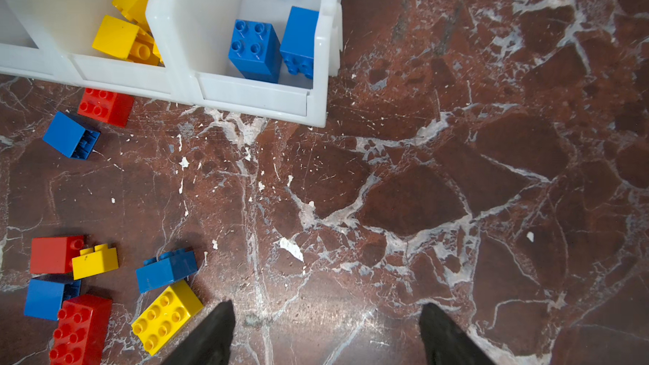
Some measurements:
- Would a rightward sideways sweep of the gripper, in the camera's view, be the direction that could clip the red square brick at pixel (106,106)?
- No.
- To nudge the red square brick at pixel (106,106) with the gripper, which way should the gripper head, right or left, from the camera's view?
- Left.
